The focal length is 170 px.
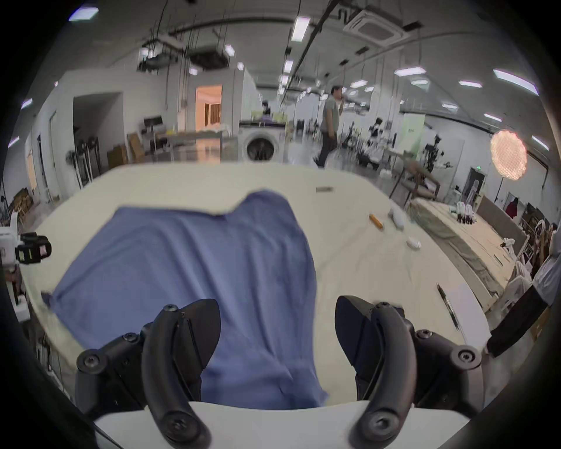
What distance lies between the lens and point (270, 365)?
178 millimetres

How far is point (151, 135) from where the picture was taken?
4120mm

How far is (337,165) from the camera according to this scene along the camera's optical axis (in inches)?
154.68

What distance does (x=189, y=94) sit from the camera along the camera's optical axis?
4.716 metres

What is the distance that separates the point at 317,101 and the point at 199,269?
8308 millimetres

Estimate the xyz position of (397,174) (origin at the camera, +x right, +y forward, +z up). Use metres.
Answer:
(3.840, 4.443, 1.674)

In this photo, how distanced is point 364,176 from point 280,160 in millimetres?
2378

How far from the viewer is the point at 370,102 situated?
5.077 m

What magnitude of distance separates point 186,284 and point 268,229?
9.12 inches

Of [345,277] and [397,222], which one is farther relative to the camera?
[397,222]

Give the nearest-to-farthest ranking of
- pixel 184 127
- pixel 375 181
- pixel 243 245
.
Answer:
pixel 243 245 < pixel 375 181 < pixel 184 127

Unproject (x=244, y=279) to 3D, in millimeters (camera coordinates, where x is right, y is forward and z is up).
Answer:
(-69, 302, -105)

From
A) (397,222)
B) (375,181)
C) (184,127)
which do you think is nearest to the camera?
(397,222)

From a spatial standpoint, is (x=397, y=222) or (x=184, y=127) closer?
(x=397, y=222)

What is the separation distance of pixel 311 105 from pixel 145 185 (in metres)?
7.870

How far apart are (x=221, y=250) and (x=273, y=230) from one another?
13.6 cm

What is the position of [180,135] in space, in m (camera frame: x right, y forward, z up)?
(-1.278, 1.671, 1.136)

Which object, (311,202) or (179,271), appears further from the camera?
(311,202)

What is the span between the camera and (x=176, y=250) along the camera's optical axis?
1.097 ft

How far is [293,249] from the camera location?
0.358m

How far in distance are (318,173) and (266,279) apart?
770mm

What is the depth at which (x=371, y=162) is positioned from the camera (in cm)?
413.7

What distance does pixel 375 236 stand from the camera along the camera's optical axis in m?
0.459
